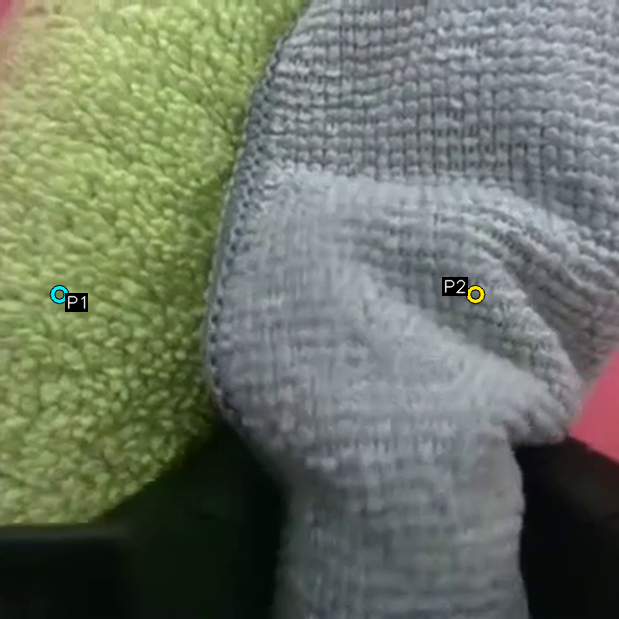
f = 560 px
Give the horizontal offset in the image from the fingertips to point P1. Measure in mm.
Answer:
left: 49
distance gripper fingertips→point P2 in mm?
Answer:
41
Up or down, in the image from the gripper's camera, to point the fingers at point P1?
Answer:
up
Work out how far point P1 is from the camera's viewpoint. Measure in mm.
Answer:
79
